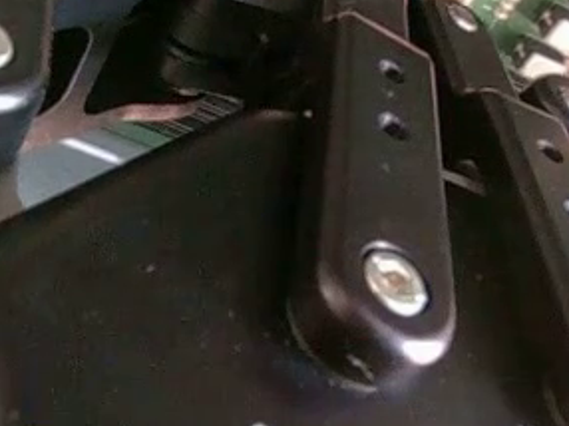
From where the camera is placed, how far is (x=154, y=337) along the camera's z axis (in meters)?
0.058

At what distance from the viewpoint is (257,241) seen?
0.229 ft

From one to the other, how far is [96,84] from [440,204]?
0.048 m

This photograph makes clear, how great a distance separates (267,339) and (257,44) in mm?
56

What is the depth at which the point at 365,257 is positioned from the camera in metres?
0.065

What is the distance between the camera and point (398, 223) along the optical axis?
0.231 feet

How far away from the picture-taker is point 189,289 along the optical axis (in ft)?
0.206

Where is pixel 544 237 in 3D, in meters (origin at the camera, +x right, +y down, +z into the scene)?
(0.026, 0.002, 0.079)

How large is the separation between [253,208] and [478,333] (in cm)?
2.4

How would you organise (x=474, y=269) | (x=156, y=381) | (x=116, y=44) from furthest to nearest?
(x=116, y=44) > (x=474, y=269) > (x=156, y=381)

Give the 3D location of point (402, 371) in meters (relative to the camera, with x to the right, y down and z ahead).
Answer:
(0.009, 0.012, 0.062)

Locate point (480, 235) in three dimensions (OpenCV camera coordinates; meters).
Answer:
(0.021, 0.002, 0.085)

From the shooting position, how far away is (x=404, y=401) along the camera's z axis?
0.207 ft

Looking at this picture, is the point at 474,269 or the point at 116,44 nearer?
the point at 474,269

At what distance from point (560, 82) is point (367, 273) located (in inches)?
2.68

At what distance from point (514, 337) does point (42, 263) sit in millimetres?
43

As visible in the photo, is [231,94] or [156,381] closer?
[156,381]

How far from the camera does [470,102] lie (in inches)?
3.91

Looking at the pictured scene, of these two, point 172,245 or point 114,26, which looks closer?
point 172,245

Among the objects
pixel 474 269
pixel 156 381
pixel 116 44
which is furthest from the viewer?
pixel 116 44

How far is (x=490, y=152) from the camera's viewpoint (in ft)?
0.303

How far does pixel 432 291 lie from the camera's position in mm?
66

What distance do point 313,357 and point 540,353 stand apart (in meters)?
0.024
